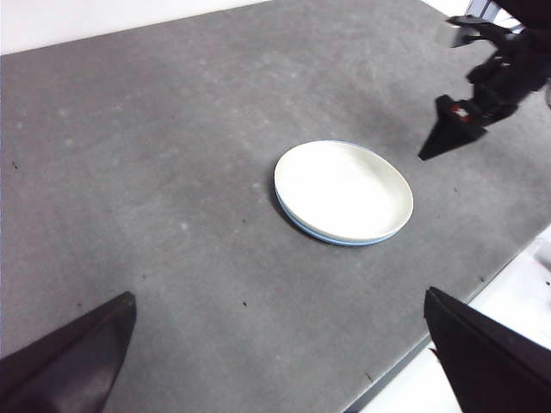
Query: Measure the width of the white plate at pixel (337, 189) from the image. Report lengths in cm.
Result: 20.1
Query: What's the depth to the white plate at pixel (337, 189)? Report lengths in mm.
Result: 584
